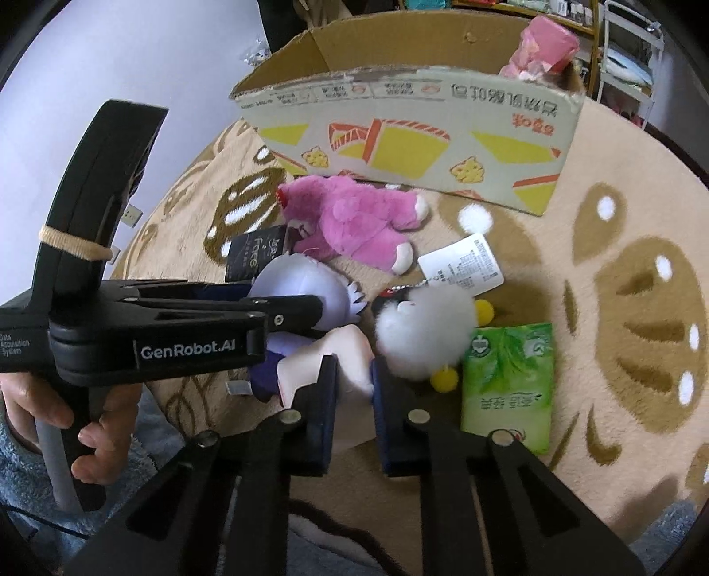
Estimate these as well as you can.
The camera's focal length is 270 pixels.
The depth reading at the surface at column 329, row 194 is 185 millimeters.
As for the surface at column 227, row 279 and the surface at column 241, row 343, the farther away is the surface at column 227, row 279.
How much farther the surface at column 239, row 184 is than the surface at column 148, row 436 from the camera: 103 millimeters.
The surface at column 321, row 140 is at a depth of 187 millimeters.
